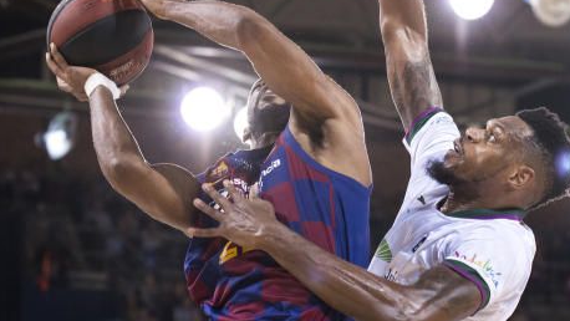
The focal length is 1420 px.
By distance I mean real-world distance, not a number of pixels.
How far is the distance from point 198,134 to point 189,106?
24.8 ft

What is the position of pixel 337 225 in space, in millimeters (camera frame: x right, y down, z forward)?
(176, 216, 4704)

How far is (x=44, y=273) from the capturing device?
19.0 m

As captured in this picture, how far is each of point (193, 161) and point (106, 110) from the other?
1810 centimetres

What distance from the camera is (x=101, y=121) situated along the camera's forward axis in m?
4.82

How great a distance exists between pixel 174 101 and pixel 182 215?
486 inches

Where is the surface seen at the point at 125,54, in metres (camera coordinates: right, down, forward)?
(-0.56, -0.37, 5.01)

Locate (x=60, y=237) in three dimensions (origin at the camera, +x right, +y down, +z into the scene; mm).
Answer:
(-3089, 1051, 19842)

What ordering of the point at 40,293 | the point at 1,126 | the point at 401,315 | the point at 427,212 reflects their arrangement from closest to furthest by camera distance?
the point at 401,315, the point at 427,212, the point at 40,293, the point at 1,126

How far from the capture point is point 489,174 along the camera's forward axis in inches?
197

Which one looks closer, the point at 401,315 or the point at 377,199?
the point at 401,315

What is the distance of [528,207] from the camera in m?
5.12

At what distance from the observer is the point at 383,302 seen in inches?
169

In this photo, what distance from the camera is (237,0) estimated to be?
19.2 m

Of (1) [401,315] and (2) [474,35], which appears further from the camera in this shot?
(2) [474,35]

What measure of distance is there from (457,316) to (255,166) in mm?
945

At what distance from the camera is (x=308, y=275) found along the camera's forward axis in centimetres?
428

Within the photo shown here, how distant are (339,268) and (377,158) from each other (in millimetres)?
19604

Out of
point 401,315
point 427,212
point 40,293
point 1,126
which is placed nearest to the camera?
point 401,315

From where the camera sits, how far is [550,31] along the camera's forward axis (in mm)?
20455

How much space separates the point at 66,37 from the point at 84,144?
17.9 metres

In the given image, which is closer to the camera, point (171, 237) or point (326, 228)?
point (326, 228)

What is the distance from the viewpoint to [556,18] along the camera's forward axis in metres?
13.4
